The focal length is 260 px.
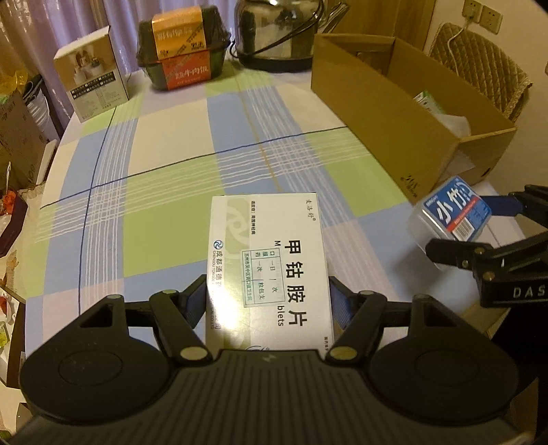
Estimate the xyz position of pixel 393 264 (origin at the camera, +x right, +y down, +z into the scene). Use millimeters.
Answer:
(144, 54, 271)

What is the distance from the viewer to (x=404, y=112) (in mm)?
266

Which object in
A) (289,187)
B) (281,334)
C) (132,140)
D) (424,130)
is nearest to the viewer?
(281,334)

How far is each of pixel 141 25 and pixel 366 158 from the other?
1.657 feet

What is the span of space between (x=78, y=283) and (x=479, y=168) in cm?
58.6

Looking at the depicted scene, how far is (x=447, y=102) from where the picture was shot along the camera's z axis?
1.206 feet

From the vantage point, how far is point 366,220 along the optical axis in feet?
1.001

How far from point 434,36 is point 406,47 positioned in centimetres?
58.7

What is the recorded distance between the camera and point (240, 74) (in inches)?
20.57

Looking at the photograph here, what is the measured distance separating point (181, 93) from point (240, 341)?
522 millimetres

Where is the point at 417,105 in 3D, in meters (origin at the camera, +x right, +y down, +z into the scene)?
(0.172, -0.131, 0.240)

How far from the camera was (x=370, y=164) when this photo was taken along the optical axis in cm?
36.1

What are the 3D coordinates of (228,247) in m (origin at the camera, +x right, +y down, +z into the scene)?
(-0.024, 0.017, 0.148)

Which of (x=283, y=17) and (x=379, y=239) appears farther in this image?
(x=283, y=17)

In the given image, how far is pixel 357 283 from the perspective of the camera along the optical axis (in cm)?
26.0

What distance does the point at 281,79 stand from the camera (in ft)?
1.660

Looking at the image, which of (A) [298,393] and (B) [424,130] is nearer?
(A) [298,393]

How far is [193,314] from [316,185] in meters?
0.262

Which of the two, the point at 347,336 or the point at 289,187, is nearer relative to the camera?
the point at 347,336

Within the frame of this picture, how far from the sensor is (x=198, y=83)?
1.653 feet

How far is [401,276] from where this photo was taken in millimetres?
262

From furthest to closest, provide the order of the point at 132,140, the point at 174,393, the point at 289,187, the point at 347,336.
the point at 132,140
the point at 289,187
the point at 347,336
the point at 174,393

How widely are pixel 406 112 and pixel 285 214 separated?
0.229 metres
